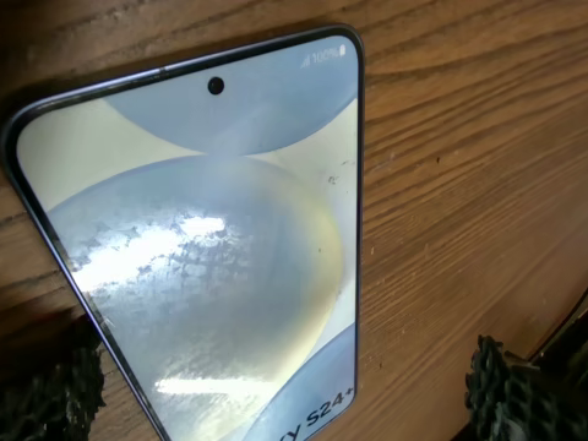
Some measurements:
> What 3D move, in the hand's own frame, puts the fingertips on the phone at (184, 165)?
left 2.1 centimeters, up 4.6 centimeters, forward 0.9 centimeters
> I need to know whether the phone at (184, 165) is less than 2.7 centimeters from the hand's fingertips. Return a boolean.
false
